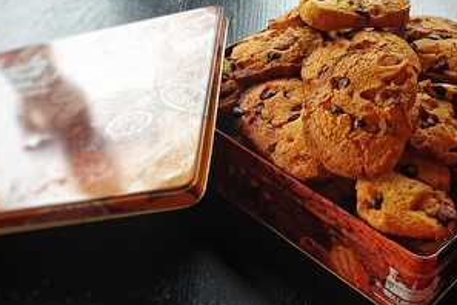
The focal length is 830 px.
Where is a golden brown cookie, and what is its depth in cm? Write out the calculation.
Position in the image: (359, 102)
Opposite edges: (346, 176), (371, 31)
Size in pixels = sqrt((371 - 346)^2 + (176 - 31)^2) = 147 px
Physical size ≈ 8.0 cm
Distance from the camera = focal length * physical size / size in pixels = 830 * 8.0 / 147 = 45.2 cm
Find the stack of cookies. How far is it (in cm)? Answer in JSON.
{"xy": [390, 107], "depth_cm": 44.0}
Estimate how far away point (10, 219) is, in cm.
46.0
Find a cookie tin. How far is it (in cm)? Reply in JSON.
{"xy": [370, 248], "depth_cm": 44.2}
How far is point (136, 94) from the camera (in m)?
0.53
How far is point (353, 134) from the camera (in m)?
0.45
